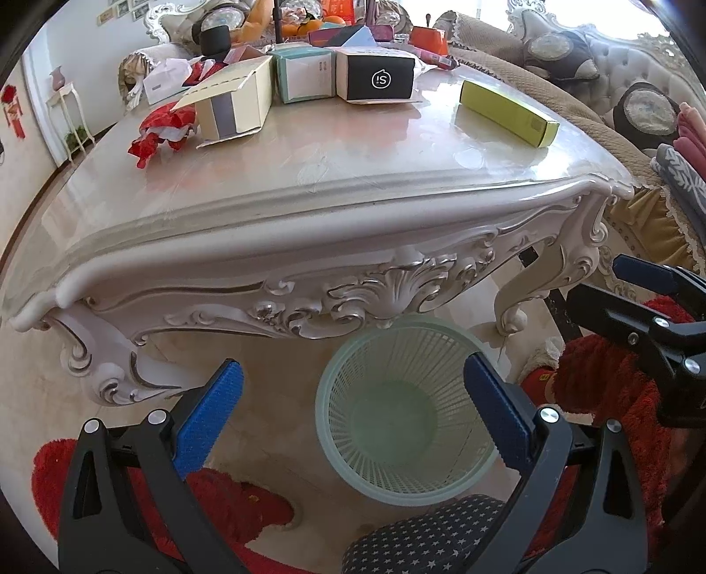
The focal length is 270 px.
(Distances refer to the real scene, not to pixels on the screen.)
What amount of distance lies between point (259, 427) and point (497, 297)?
57.1 centimetres

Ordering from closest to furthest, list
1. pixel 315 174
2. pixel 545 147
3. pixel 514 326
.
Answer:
pixel 315 174, pixel 545 147, pixel 514 326

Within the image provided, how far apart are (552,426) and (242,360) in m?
0.59

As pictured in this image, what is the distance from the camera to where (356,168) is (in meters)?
0.13

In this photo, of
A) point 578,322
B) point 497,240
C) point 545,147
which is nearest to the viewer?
point 578,322

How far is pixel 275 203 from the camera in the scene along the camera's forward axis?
0.394ft

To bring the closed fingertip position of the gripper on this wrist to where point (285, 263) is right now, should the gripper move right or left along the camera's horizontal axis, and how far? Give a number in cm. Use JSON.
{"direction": "left", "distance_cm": 4.6}

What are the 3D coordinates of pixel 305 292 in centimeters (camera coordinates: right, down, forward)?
(-3.9, 0.4, 22.3)

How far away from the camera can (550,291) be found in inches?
26.01

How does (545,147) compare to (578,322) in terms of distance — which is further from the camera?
(545,147)

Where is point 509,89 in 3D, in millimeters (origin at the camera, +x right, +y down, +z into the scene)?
(283, -356, 327)

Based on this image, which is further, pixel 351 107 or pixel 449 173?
pixel 351 107

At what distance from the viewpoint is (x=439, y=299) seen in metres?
0.30

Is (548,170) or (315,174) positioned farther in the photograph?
(548,170)

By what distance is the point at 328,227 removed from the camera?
0.412 feet

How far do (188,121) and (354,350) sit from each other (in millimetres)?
314

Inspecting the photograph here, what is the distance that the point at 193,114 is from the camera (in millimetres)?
142

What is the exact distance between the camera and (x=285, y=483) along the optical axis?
414 millimetres

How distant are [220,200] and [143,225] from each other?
0.164ft

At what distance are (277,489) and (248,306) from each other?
420 mm

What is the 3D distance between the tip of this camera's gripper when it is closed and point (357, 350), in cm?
22.6

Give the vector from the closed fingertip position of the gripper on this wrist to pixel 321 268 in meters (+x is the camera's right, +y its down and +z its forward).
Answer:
(-0.022, -0.048, 0.062)

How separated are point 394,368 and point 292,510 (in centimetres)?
34.9

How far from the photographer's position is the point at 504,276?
2.275 ft

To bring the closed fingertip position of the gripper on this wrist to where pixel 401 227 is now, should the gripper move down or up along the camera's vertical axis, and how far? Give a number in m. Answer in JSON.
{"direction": "up", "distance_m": 0.066}

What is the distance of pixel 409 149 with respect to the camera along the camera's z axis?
0.472ft

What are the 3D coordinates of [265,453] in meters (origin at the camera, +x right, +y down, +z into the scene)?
(-0.173, 0.329, 0.445)
